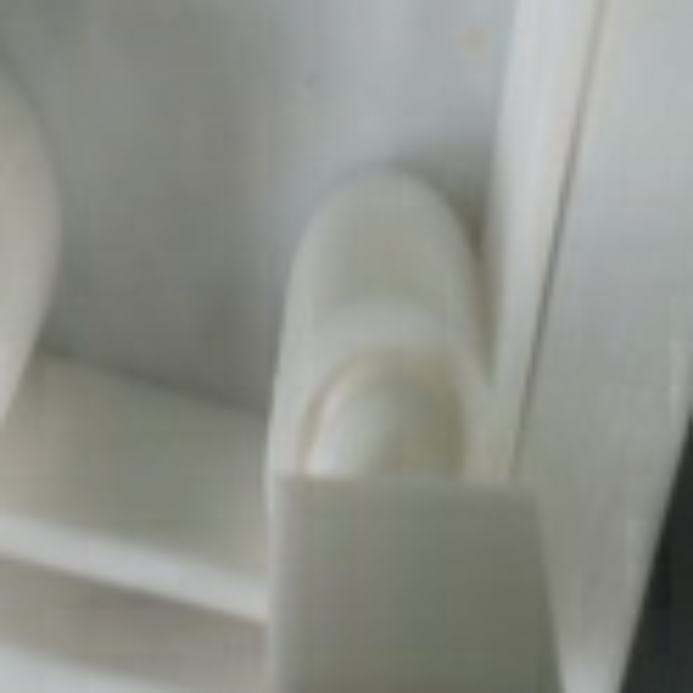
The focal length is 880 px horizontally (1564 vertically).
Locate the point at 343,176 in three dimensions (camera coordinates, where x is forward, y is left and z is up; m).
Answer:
(0.137, 0.000, 0.015)

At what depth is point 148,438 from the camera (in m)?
0.141

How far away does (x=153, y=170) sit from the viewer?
0.455ft

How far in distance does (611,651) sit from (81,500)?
7.8 centimetres

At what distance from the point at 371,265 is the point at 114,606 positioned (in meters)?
0.047

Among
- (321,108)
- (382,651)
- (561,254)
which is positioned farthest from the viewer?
(321,108)

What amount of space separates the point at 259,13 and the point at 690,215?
0.062m

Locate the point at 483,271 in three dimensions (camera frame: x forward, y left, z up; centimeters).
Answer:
(13.2, -2.1, 0.6)

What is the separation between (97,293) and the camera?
14.5 cm

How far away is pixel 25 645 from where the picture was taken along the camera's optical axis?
0.420 feet

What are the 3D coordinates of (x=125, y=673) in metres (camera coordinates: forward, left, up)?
(0.129, 0.032, -0.027)

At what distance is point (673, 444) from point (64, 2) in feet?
0.308

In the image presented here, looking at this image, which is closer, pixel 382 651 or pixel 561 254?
pixel 382 651

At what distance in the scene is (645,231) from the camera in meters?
0.110

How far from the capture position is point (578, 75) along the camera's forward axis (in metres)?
0.105

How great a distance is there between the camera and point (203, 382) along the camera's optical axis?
0.148m

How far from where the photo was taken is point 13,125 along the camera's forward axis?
132 mm

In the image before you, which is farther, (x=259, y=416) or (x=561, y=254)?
(x=259, y=416)

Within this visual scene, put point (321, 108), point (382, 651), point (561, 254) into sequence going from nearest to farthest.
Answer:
point (382, 651) → point (561, 254) → point (321, 108)

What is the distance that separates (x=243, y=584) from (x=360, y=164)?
0.132 ft

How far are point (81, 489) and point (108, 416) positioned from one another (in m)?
0.012

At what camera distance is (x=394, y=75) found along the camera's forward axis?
0.435 ft

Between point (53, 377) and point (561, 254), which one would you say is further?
point (53, 377)
